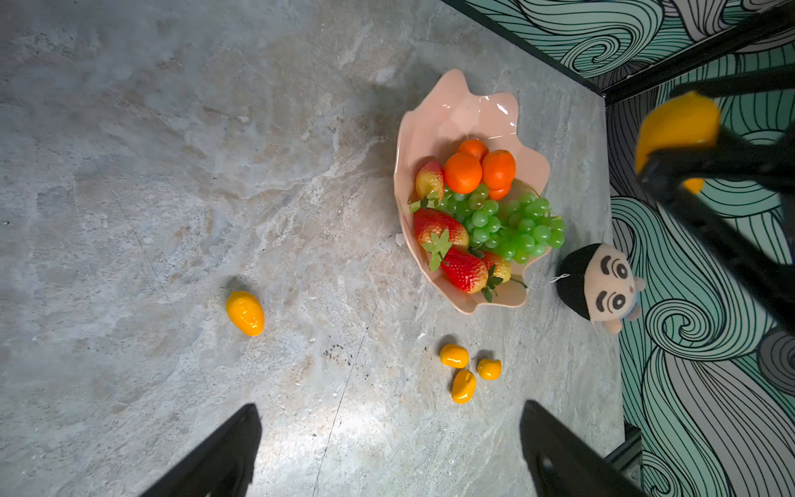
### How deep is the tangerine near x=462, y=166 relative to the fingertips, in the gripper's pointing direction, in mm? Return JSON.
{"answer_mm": 253}

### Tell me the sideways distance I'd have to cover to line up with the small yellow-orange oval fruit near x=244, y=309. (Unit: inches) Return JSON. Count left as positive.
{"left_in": 4.6}

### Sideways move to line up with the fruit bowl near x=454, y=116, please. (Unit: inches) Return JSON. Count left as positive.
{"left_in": -3.0}

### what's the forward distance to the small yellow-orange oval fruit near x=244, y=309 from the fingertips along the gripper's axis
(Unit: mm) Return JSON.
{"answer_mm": 119}

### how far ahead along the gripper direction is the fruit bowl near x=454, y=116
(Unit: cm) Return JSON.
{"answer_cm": 30.5}

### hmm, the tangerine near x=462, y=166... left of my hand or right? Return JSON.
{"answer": "right"}

